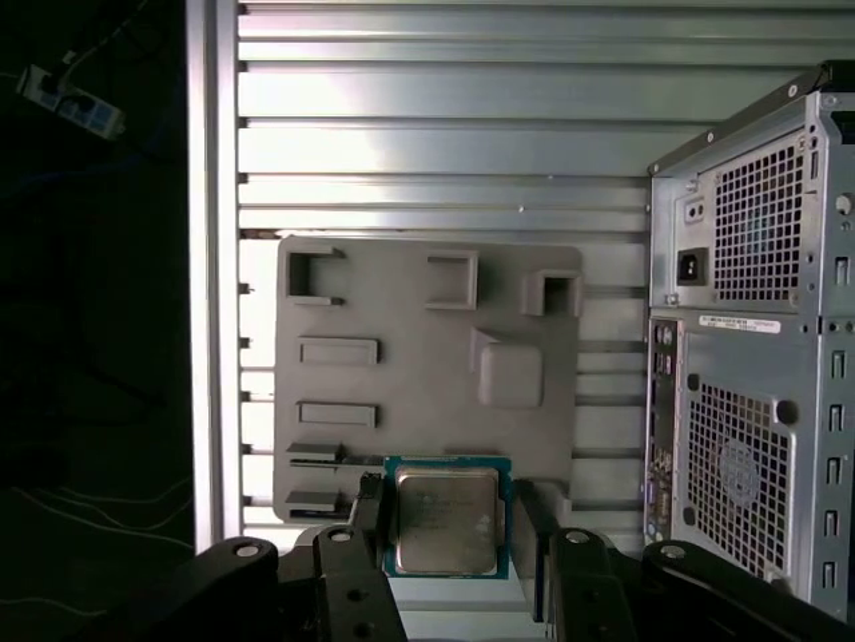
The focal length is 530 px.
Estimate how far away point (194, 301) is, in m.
0.39
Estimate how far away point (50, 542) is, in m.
1.28
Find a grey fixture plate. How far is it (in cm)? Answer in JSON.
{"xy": [428, 360], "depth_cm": 38.1}
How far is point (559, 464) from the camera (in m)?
0.39
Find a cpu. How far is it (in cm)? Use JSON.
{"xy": [445, 518], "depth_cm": 15.4}
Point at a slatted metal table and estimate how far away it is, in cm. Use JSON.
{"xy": [442, 134], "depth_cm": 37.9}
